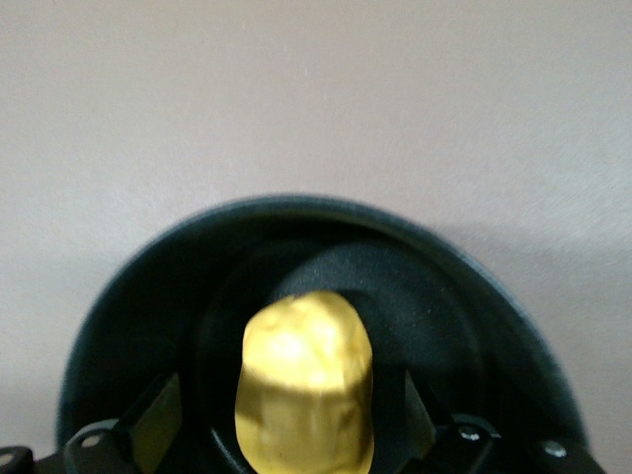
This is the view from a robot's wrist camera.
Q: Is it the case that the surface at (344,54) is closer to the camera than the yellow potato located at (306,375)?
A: No.
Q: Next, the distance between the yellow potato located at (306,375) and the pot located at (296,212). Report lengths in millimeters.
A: About 66 millimeters.
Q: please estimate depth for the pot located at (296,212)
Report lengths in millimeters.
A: About 154 millimeters.
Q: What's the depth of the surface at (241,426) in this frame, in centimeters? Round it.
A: About 16 centimeters.
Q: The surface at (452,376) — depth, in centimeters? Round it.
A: About 18 centimeters.
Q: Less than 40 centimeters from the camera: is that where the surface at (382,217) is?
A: Yes.
